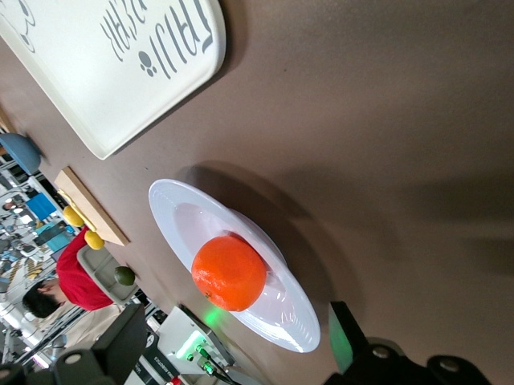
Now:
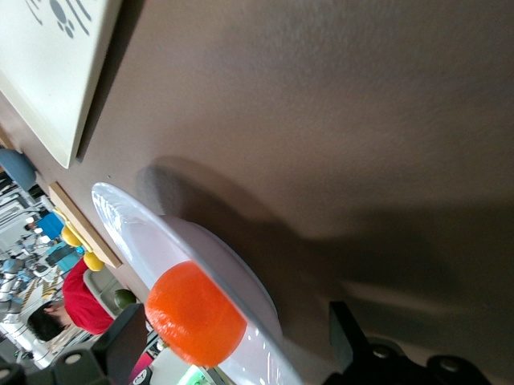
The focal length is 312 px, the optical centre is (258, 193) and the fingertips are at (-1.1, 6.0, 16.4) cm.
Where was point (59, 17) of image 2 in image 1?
[144, 62]
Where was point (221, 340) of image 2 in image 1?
[249, 291]
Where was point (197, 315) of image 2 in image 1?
[235, 272]
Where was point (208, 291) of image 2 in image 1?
[244, 254]
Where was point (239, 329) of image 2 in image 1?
[261, 283]
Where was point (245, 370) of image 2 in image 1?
[262, 318]
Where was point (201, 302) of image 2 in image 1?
[237, 263]
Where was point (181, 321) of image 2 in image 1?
[223, 276]
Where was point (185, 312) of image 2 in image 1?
[226, 270]
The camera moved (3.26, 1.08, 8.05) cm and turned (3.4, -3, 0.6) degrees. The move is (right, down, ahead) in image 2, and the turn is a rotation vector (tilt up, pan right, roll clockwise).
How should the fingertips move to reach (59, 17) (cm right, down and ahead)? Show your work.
Same point in image 1: (144, 62)
Lens distortion: small
Without the rotation = (144, 62) rotated by (-3.4, 3, -0.6) degrees = (163, 86)
Disparity in x = 163 − 59 = 104 px
Pixels from centre = 163 − 258 = -95 px
Depth = (focal length × move right − pixels from centre × move ahead) / disparity = (312 × 3.26 − (-95) × 8.05) / 104 = (1017.12 − (-764.75)) / 104 = 1781.87 / 104 = 17.1 cm
Right of the camera ≈ -11.1 cm
Down from the camera ≈ -9.8 cm
From the fingertips = (right, down, depth) − fingertips = (-11.1, -9.8, 17.1) − (-1.1, 6.0, 16.4) = (-10.0, -15.8, 0.7) cm
Would closing now pinch that exact spot? no
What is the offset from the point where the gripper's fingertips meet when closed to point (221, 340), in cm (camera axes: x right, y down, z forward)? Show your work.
Same point in image 1: (249, 291)
Lens distortion: small
Without the rotation = (249, 291) rotated by (-3.4, 3, -0.6) degrees = (266, 312)
Disparity in x = 266 − 221 = 45 px
Pixels from centre = 266 − 258 = 8 px
Depth = (focal length × move right − pixels from centre × move ahead) / disparity = (312 × 3.26 − 8 × 8.05) / 45 = (1017.12 − 64.4) / 45 = 952.72 / 45 = 21.2 cm
Right of the camera = (x − centre x) × depth / focal length = (221 − 258) × 21.2 / 312 = -2.5 cm
Down from the camera = (y − centre y) × depth / focal length = (340 − 193) × 21.2 / 312 = 10.0 cm
From the fingertips = (right, down, depth) − fingertips = (-2.5, 10.0, 21.2) − (-1.1, 6.0, 16.4) = (-1.4, 4.0, 4.8) cm
Would closing now pinch that exact spot? no
